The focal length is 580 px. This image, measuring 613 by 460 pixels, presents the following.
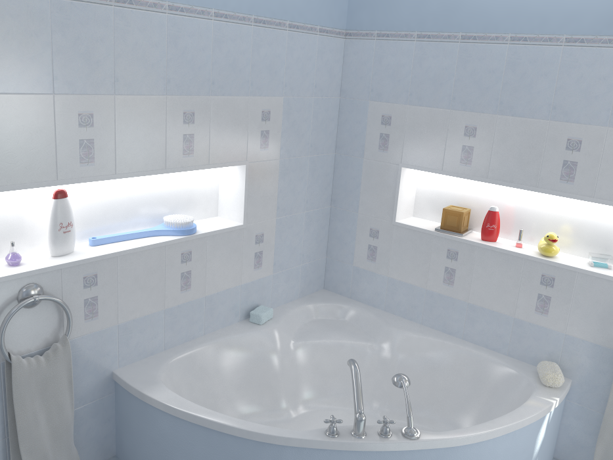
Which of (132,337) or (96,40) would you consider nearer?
(96,40)

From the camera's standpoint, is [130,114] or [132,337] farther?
[132,337]

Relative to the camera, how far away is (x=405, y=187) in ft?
11.0

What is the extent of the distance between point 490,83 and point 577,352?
4.51 ft

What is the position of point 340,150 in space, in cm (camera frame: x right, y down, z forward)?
(21, -48, 352)

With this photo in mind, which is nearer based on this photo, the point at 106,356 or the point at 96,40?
the point at 96,40

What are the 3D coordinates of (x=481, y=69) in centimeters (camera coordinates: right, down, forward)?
(87, -80, 289)

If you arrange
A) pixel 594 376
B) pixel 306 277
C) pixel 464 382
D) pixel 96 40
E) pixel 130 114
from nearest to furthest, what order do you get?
pixel 96 40 → pixel 130 114 → pixel 594 376 → pixel 464 382 → pixel 306 277

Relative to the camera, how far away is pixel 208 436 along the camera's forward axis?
2.36m

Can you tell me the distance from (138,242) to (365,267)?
146 cm

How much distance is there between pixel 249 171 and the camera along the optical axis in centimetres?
302

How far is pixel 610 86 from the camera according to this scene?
8.36 feet

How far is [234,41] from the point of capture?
273cm

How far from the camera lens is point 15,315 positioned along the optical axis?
7.25 feet

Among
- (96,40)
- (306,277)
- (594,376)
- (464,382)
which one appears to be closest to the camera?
(96,40)

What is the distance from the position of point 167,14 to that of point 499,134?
166 centimetres

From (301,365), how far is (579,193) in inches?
65.6

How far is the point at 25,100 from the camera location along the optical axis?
2.06 metres

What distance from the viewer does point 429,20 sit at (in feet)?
9.93

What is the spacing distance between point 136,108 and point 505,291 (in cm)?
200

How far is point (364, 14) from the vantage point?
3264mm

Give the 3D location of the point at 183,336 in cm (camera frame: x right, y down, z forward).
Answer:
(-62, 53, 292)

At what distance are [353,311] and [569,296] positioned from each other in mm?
1236
